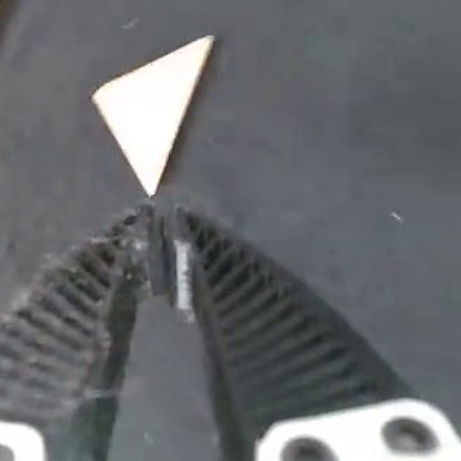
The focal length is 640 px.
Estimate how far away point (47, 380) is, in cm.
8.7
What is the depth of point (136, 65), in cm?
18.8
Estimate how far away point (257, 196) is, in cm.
20.5
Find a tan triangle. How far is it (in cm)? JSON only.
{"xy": [142, 105], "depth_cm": 19.0}
